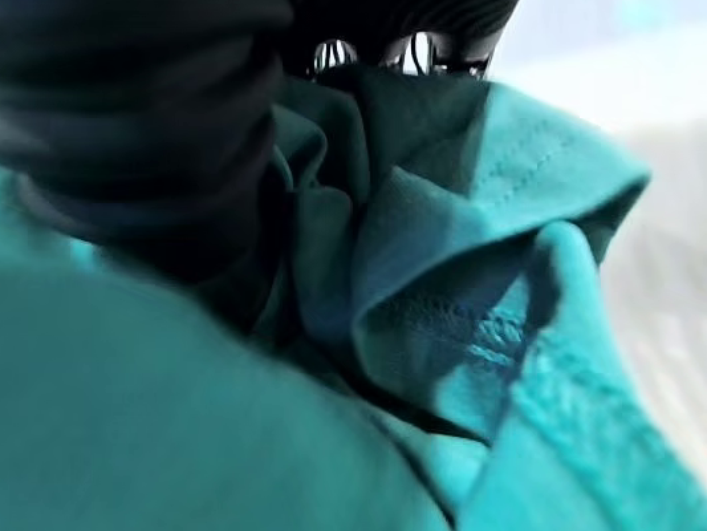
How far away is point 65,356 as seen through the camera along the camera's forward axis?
0.043m

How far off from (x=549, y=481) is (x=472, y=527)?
0.011m

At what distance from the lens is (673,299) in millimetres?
360

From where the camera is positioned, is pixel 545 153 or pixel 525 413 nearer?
pixel 525 413

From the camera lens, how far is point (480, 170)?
0.078m

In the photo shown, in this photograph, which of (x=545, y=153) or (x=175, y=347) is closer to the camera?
(x=175, y=347)

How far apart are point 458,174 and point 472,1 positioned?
1.04 inches

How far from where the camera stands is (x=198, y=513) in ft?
0.139

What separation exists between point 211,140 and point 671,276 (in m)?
0.421

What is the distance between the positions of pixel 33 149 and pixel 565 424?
0.073 meters

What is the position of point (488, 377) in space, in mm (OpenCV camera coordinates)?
(24, 20, 72)

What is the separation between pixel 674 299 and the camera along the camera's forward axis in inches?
14.16

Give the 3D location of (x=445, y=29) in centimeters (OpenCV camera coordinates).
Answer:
(1.6, -4.0, 7.4)

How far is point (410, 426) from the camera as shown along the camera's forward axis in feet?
0.227

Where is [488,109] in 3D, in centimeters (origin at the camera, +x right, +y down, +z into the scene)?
(2.6, -3.0, 8.2)

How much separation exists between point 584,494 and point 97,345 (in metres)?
0.058

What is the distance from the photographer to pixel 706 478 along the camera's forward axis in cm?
22.1

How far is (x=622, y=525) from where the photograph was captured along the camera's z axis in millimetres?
46

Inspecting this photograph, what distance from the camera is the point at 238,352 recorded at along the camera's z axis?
0.056 m

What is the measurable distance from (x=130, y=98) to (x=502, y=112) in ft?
0.209
